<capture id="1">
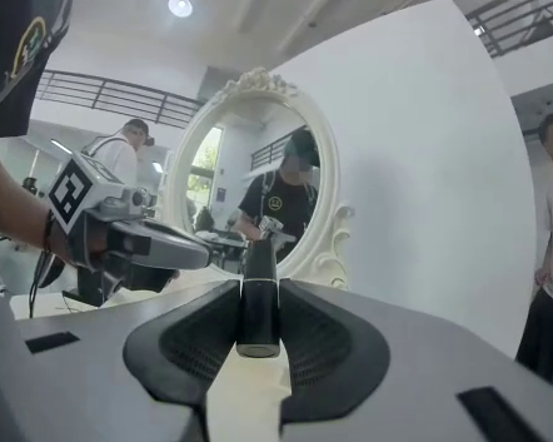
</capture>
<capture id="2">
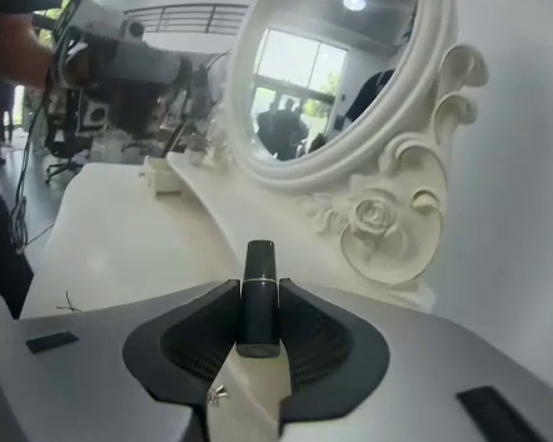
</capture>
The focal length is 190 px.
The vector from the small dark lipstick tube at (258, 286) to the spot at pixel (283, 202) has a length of 23.4 cm.
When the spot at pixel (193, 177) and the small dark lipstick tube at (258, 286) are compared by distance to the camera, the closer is the small dark lipstick tube at (258, 286).
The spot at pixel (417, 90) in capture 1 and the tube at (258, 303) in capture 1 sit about 76.3 cm from each other.
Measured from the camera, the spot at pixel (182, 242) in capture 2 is 33.4 cm away.
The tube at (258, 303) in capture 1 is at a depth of 11.0 cm.
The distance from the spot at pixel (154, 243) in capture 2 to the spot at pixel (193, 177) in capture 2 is 19.2 cm.
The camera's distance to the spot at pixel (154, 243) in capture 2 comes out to 30.1 cm.
